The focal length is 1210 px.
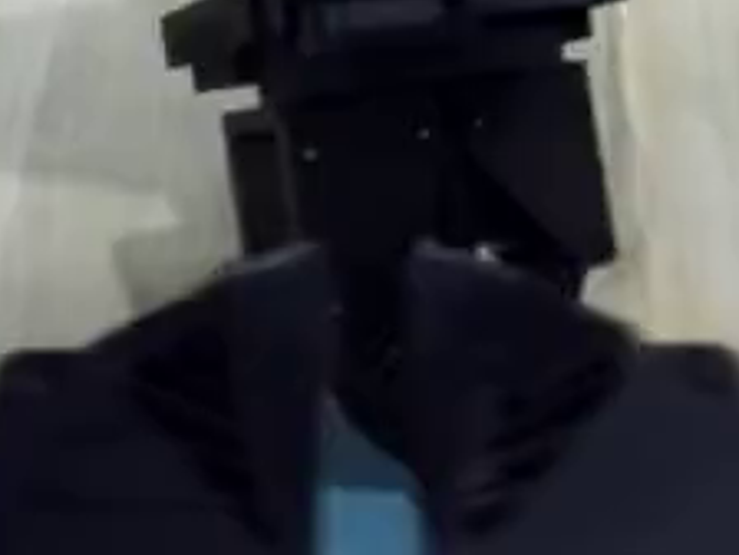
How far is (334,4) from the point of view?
254mm

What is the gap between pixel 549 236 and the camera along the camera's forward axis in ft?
0.967

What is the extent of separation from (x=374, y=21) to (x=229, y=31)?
0.124 feet

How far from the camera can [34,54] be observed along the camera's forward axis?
416 millimetres

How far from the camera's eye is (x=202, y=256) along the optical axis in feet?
1.311

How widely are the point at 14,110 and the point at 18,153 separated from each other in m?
0.017

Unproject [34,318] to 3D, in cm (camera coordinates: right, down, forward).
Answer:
(-10.2, 1.2, 36.9)

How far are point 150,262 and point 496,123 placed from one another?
14.9cm

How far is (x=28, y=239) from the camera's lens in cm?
38.2

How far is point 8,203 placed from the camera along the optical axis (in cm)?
38.6

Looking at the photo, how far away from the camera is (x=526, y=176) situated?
0.291 meters

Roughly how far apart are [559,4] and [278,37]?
0.221 ft

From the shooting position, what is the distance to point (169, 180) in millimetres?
410

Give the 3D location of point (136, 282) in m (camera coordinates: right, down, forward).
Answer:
(-0.074, 0.001, 0.387)

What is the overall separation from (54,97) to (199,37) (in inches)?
5.48

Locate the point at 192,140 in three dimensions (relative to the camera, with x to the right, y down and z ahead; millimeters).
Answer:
(-62, -48, 421)

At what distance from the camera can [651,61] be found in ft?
1.704
